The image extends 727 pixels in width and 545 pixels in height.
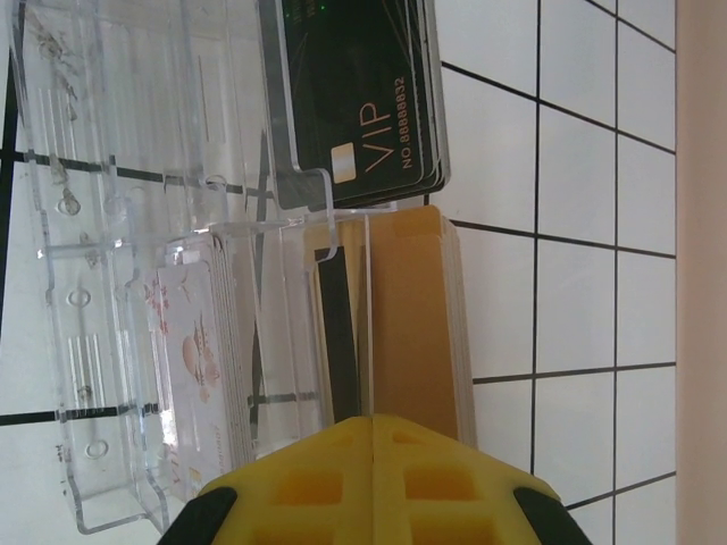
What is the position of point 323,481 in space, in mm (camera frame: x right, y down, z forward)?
(-6, 32, 71)

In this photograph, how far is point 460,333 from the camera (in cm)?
12.3

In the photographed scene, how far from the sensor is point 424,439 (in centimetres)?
7.8

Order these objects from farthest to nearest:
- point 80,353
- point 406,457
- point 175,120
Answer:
point 175,120 > point 80,353 > point 406,457

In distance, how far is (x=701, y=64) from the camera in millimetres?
430

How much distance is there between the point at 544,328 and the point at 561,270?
0.154 feet

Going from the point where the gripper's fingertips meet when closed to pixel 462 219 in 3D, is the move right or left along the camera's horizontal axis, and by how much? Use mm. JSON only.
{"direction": "right", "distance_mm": 61}

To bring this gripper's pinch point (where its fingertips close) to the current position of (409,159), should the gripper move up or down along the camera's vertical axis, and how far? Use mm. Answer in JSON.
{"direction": "up", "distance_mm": 67}

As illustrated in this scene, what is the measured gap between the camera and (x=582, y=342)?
34.1 cm

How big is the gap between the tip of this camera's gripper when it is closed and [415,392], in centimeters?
3.5

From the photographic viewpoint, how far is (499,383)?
296mm

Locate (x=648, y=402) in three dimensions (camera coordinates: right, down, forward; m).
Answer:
(0.248, 0.109, 0.386)

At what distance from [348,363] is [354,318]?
0.015m

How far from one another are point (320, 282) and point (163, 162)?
0.338 feet

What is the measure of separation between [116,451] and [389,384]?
127 millimetres

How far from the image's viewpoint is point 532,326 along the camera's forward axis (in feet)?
1.029

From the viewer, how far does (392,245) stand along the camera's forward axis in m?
0.129

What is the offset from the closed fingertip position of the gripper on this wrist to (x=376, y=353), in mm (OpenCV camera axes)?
(2, -12, 40)

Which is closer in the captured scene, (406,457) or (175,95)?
(406,457)

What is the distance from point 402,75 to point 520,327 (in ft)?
0.748

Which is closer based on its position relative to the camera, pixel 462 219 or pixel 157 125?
pixel 157 125

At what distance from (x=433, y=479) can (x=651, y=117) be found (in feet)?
1.482

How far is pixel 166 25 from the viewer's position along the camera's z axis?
197mm

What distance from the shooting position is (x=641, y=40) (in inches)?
15.64

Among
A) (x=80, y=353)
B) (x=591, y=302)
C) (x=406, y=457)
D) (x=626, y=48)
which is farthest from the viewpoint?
(x=626, y=48)

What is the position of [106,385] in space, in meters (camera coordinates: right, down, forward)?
(-0.105, 0.044, 0.181)

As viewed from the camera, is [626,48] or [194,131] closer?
[194,131]
